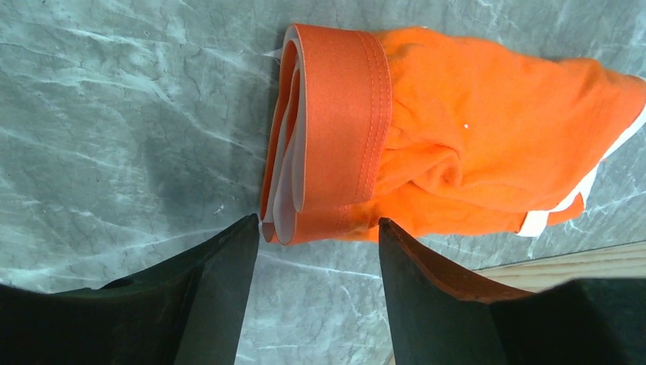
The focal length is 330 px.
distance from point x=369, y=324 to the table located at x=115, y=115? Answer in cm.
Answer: 22.5
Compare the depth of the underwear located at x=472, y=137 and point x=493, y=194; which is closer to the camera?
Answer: underwear located at x=472, y=137
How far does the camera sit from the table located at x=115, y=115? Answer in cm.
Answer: 11.2
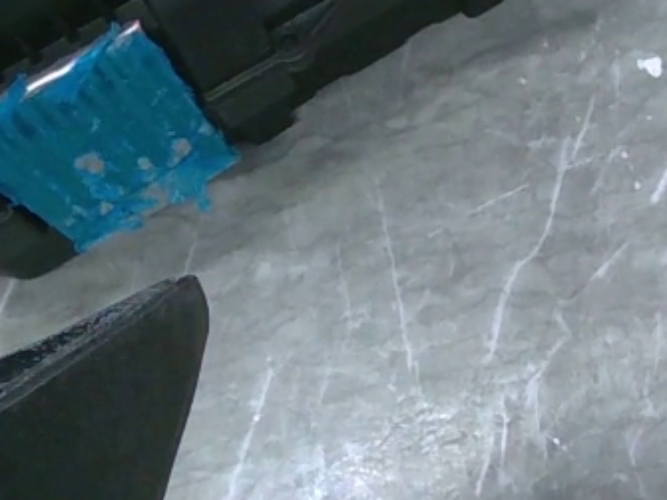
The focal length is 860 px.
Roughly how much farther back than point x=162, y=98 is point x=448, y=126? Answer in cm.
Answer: 11.4
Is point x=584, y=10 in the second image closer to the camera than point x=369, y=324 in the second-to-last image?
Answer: Nope.
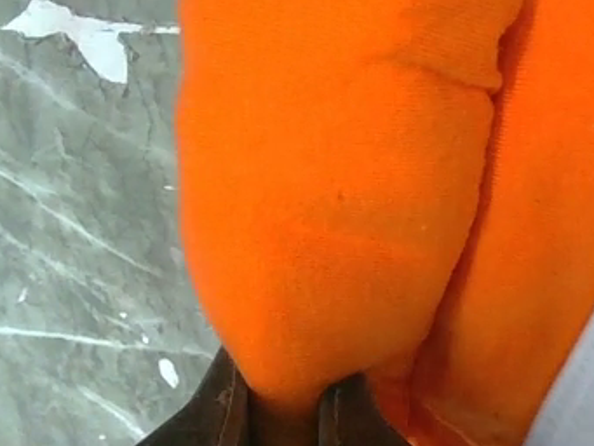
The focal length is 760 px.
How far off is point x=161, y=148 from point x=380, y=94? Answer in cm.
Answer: 7.8
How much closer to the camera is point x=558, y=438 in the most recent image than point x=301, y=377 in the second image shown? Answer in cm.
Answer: 26.4
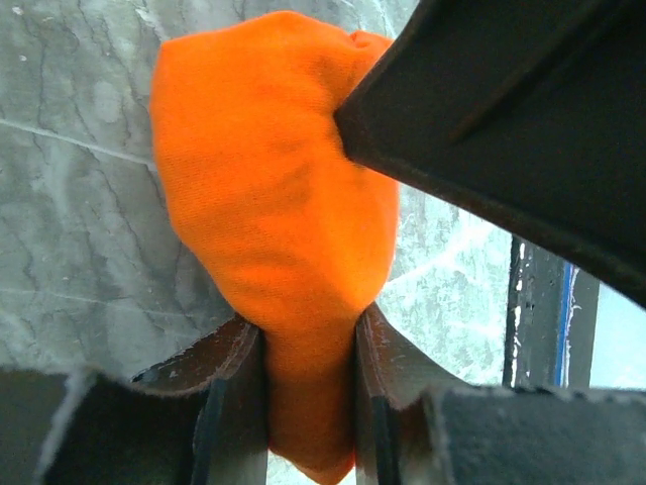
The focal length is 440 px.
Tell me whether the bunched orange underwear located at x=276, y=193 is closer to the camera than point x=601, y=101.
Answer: Nope.
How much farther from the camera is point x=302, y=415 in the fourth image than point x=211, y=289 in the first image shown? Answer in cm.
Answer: 2.4
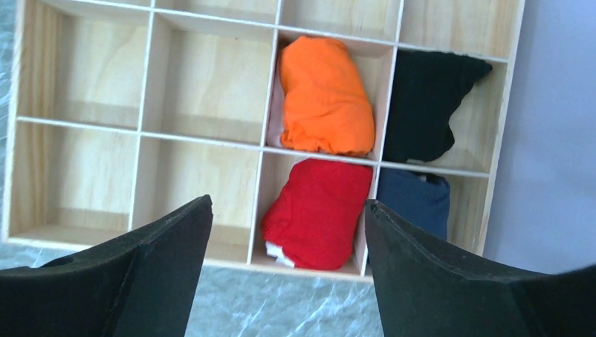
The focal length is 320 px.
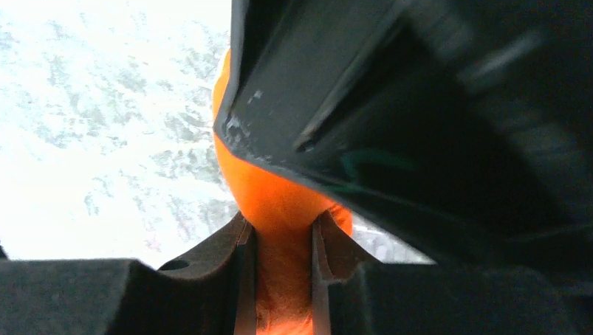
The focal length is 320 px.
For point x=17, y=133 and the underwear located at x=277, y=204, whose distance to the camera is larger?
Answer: point x=17, y=133
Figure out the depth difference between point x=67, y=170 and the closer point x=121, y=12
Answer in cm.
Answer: 2.7
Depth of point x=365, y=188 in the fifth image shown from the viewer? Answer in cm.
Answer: 30.5
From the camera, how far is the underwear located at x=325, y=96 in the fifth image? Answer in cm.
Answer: 29.1
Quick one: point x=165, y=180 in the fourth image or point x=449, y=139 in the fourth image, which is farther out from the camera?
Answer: point x=165, y=180 in the fourth image
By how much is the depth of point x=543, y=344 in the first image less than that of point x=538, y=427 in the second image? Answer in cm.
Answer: 31.9
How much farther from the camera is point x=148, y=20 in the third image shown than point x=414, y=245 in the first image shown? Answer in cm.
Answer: 5.3
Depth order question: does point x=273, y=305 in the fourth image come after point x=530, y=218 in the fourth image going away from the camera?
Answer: Yep.
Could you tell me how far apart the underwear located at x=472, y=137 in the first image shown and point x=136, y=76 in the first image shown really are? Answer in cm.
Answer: 13.2
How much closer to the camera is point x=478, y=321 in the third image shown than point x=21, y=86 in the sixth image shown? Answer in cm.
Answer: 2.4
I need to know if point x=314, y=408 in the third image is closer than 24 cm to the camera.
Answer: Yep.
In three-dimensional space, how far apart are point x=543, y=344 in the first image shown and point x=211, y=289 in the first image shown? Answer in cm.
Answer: 7.9
